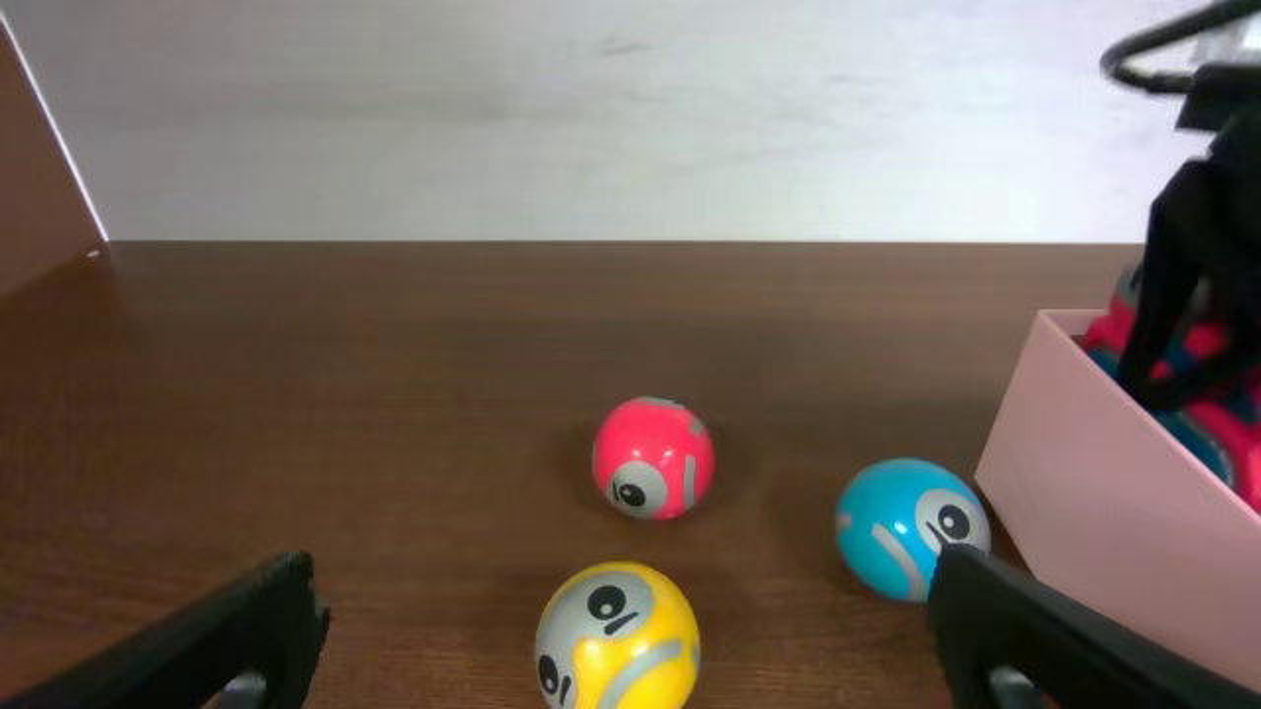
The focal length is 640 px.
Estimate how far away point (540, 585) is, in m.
0.287
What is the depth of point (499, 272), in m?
0.565
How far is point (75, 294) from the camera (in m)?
0.540
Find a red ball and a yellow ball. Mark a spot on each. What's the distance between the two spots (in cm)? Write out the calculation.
Red ball: at (655, 446), depth ≈ 29.1 cm
Yellow ball: at (619, 633), depth ≈ 20.3 cm
Gap across the image ≈ 4.9 cm
Depth gap = 29.1 − 20.3 = 8.8 cm
Distance = √(gap across the image² + depth gap²) = √(4.9² + 8.8²) = 10.1 cm
